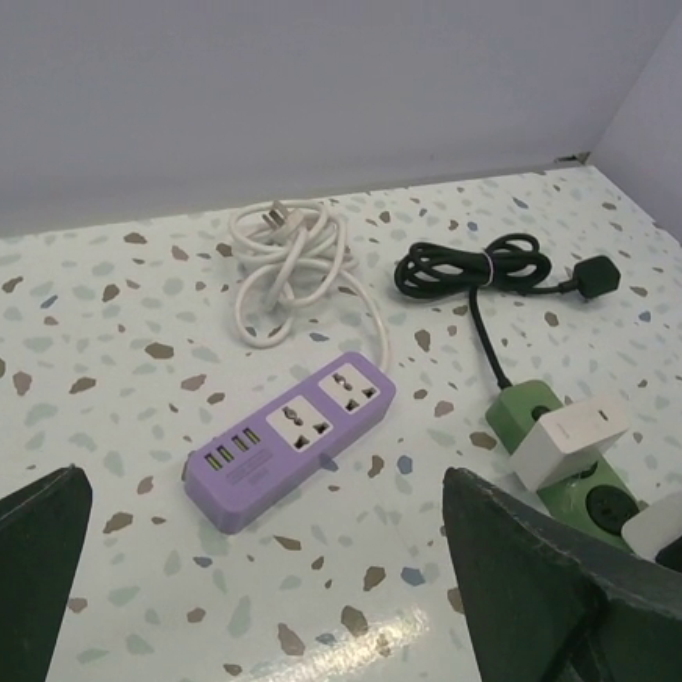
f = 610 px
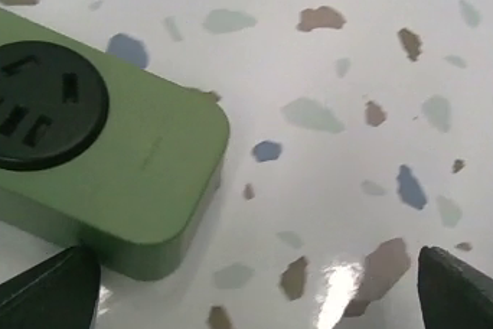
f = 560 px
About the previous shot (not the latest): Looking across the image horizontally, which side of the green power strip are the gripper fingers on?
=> left
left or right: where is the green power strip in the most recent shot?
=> left
